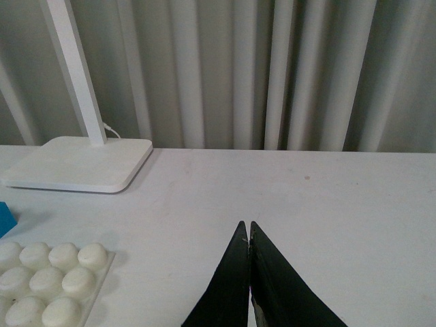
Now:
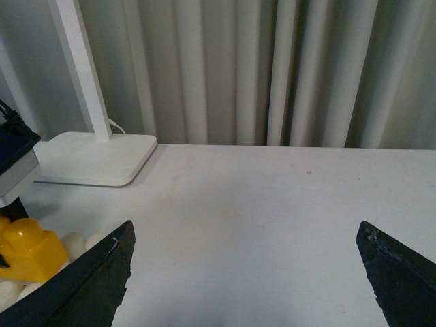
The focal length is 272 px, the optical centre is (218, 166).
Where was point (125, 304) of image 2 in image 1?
[118, 318]
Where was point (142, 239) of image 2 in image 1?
[136, 249]
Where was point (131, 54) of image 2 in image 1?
[125, 57]
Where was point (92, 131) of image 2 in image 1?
[86, 136]
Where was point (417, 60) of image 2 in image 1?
[416, 63]
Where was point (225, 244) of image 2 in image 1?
[221, 253]
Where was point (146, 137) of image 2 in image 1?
[141, 141]
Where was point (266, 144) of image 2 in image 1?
[263, 147]
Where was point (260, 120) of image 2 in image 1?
[257, 124]
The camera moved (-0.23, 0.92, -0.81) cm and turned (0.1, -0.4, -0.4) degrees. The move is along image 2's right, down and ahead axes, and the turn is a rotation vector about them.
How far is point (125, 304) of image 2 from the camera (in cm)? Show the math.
In image 1: (118, 318)
Lens distortion: small
Without the rotation = (118, 318) rotated by (-0.1, 0.4, 0.4) degrees = (119, 318)
Disparity in y = 318 − 304 = 14 px
Pixels from centre = 318 − 166 = 152 px
Depth = (focal length × move down − pixels from centre × move ahead) ÷ disparity = (272 × 0.92 − 152 × (-0.81)) ÷ 14 = (250.24 − (-123.12)) ÷ 14 = 373.36 ÷ 14 = 26.7 cm
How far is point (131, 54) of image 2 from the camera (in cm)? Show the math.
In image 1: (125, 57)
Lens distortion: small
Without the rotation = (125, 57) rotated by (-0.1, 0.4, 0.4) degrees = (128, 57)
Disparity in x = 128 − 131 = -3 px, too small to triangulate
Depth ≈ 52.4 cm
